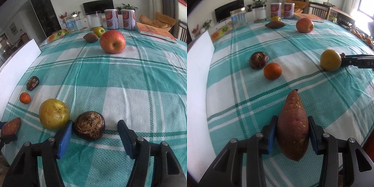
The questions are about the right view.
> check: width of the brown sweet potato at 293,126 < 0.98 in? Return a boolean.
false
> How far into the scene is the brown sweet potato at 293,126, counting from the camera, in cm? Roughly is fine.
approximately 9 cm
